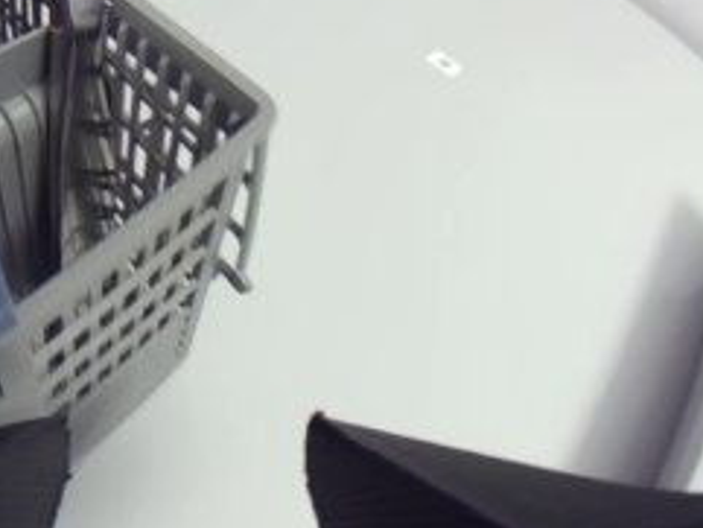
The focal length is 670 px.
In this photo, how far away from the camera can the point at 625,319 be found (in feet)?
0.973

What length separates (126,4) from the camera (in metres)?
0.133

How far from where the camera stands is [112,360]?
14.7cm

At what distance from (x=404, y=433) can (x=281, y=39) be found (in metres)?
0.205

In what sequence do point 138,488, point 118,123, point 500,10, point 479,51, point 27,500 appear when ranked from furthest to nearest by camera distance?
1. point 500,10
2. point 479,51
3. point 138,488
4. point 118,123
5. point 27,500

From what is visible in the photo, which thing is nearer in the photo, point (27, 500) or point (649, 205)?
point (27, 500)

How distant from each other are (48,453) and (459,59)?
32.6 centimetres

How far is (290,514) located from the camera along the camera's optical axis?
202 millimetres

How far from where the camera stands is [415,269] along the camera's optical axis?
0.271 meters

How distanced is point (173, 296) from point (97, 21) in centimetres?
6.7

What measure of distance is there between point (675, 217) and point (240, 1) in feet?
0.894

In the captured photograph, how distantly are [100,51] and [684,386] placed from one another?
285 mm

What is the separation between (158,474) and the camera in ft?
0.638

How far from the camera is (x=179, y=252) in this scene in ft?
0.447

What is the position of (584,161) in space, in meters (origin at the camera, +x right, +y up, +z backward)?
(0.132, 0.055, -0.351)

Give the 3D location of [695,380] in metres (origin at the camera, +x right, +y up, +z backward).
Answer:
(0.167, -0.054, -0.283)

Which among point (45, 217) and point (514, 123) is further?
point (514, 123)

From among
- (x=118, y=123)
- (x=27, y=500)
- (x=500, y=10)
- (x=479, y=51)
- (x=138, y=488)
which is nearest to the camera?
(x=27, y=500)

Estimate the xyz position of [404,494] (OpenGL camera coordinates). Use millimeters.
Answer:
(7, -28, -79)

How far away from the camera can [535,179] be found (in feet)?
1.072

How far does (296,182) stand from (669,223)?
0.220 m

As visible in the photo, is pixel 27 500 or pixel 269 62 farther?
pixel 269 62

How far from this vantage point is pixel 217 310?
23.3cm
